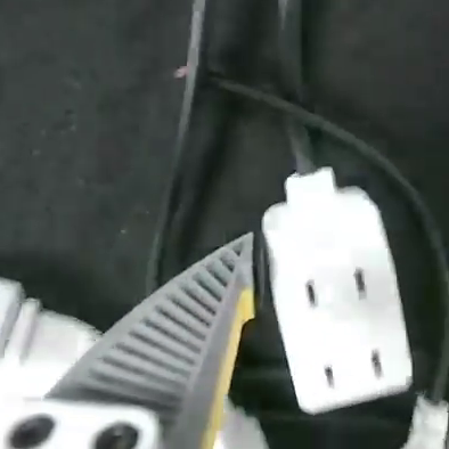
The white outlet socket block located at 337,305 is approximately 3 cm in width.
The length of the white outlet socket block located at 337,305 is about 6 cm.
